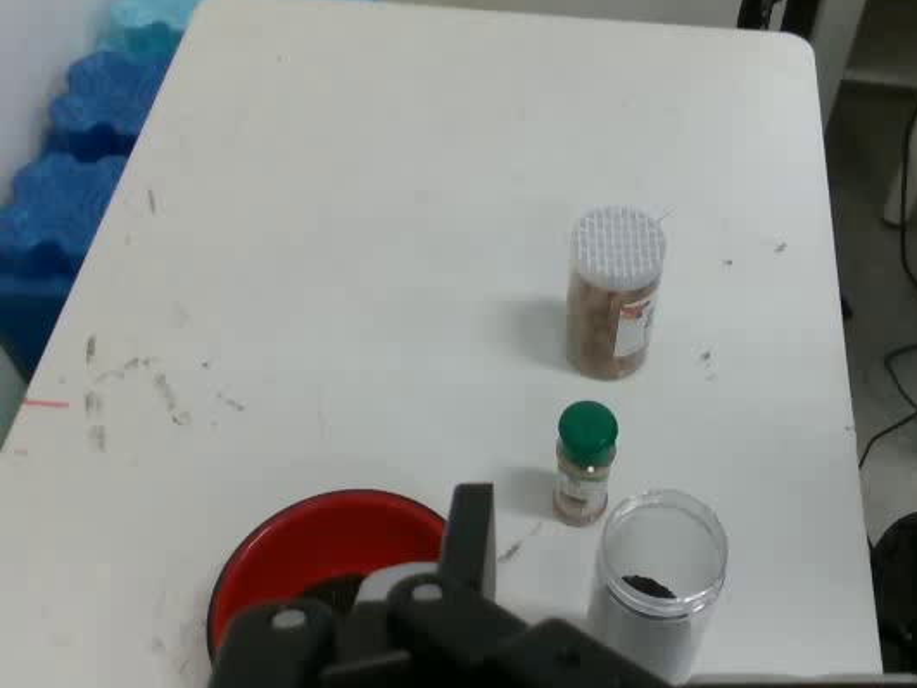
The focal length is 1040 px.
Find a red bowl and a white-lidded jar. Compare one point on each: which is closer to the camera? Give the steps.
Red bowl: pixel (347, 531), depth: about 65.8 cm
White-lidded jar: pixel (662, 560), depth: about 50.5 cm
Compare the depths: 50.5 < 65.8
Closer to the camera: white-lidded jar
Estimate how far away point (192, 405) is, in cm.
75.2
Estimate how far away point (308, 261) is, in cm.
83.3
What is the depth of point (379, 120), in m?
0.928
